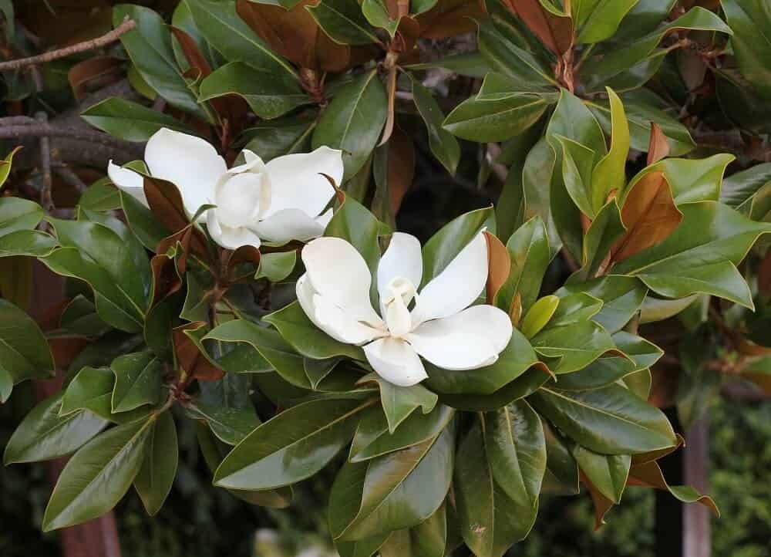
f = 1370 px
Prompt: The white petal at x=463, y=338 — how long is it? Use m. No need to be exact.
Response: 0.09m

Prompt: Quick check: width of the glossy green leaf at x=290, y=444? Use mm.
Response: 65mm

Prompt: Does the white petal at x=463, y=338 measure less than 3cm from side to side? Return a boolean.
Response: false

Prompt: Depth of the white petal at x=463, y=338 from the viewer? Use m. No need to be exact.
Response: 1.25m

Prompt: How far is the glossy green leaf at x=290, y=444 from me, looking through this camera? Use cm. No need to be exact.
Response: 130cm

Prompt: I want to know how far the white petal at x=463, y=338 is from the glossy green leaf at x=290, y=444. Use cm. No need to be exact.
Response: 20cm

